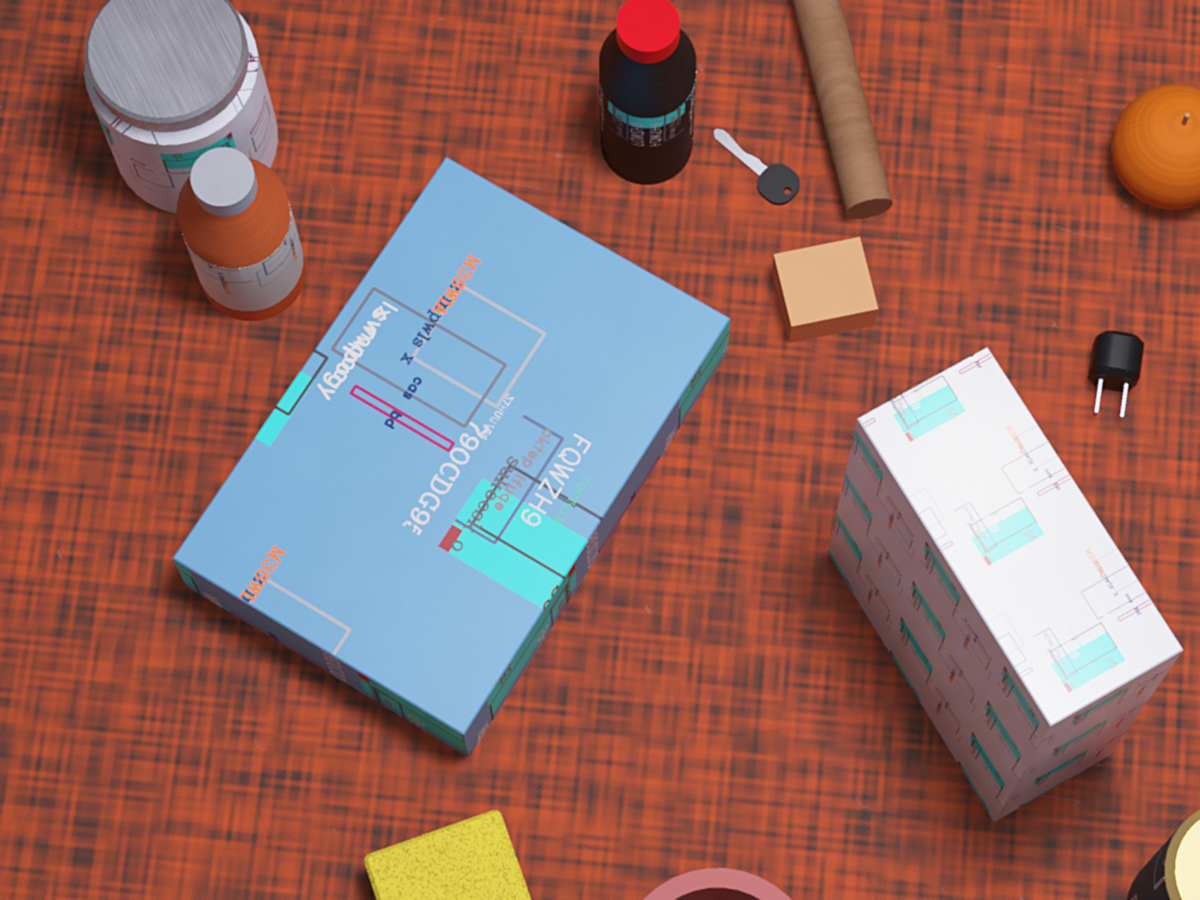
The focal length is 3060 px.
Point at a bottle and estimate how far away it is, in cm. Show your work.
Location: (647, 93)
Edges: (599, 92), (694, 92)
Apparent span = 694 - 599 = 95 px
Actual span: about 4.6 cm
Distance = focal length * actual span / apparent span = 3060 * 4.6 / 95 = 148.2 cm
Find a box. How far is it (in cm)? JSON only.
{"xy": [995, 585], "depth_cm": 128.4}
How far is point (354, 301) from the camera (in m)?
1.495
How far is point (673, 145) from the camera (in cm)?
152.9
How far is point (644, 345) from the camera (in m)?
1.486
